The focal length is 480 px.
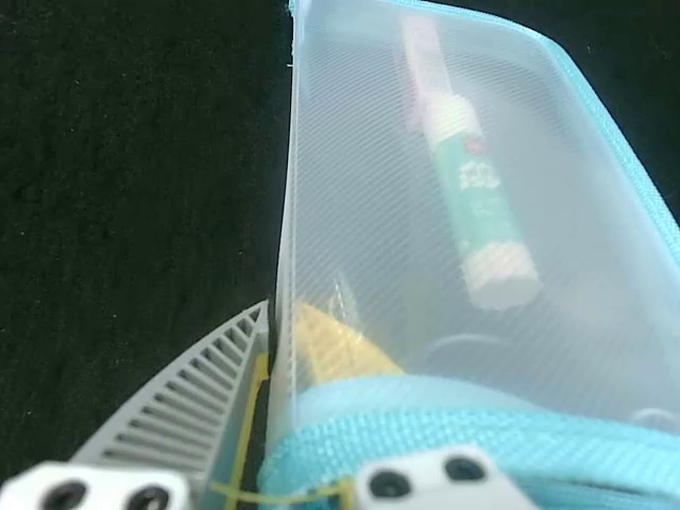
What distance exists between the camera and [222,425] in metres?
0.092

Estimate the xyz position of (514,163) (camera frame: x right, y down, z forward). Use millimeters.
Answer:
(87, -45, 239)

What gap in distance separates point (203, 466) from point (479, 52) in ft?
0.872

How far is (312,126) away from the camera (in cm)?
22.3

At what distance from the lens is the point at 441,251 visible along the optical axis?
0.207 m

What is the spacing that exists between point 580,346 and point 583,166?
0.095 metres

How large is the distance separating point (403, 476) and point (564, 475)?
4.5cm

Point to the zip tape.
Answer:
[425, 426]

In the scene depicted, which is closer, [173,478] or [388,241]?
[173,478]

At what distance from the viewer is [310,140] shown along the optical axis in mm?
219

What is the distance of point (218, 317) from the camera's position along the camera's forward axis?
0.206m

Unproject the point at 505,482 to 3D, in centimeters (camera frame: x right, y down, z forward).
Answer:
(2.3, 3.2, 6.8)

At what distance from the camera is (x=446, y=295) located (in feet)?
0.652

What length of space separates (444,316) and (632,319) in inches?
3.24

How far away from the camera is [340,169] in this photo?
21.4cm

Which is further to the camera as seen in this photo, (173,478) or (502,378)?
(502,378)

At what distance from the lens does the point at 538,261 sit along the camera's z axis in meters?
0.211

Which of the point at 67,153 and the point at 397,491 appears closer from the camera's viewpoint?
the point at 397,491

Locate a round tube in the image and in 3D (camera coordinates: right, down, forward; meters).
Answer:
(478, 203), at (0.064, -0.023, 0.220)
